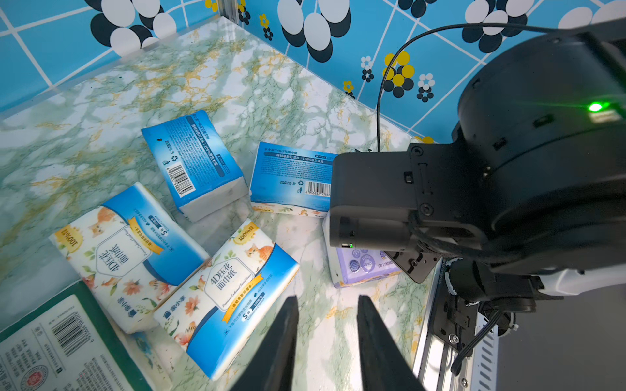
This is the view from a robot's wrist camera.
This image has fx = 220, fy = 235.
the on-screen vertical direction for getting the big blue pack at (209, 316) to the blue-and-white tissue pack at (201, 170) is up
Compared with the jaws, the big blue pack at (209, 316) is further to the left in the image.
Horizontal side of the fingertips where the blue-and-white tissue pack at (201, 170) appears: left
